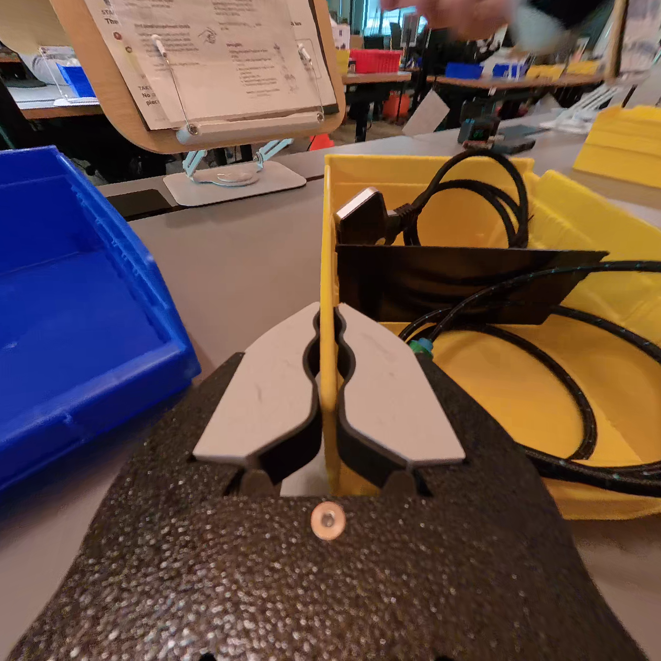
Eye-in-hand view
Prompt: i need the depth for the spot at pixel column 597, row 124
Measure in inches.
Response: 22.3 inches.

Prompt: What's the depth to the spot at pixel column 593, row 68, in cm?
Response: 351.7 centimeters.

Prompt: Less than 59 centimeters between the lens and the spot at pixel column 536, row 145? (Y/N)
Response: N.

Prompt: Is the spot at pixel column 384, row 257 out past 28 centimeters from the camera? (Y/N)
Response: N.

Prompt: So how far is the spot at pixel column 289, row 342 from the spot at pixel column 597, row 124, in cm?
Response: 84.3 centimeters.

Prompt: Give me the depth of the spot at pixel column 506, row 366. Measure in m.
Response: 0.218 meters.

